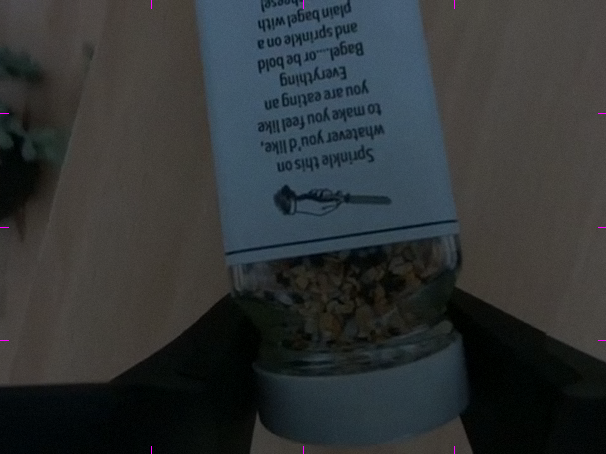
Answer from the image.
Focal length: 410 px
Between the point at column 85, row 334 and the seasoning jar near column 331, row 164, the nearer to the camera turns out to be the seasoning jar near column 331, row 164.
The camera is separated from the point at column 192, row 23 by thirteen centimetres.
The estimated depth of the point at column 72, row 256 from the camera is fourteen centimetres.
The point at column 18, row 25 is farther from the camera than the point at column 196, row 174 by fifteen centimetres.
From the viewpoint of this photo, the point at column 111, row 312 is fourteen centimetres away.
